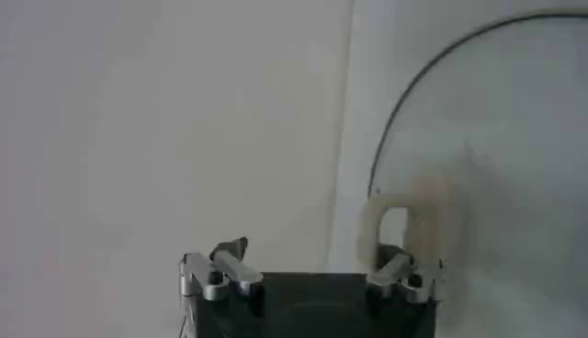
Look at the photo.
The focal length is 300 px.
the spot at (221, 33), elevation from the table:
17.5 centimetres
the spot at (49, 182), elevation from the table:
41.7 centimetres
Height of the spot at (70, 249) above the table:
40.3 centimetres
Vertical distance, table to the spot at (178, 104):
23.6 centimetres
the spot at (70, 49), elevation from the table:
36.6 centimetres
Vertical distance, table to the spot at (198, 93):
20.7 centimetres
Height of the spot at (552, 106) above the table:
0.0 centimetres
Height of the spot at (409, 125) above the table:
0.0 centimetres
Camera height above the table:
14.6 centimetres
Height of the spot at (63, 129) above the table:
38.9 centimetres
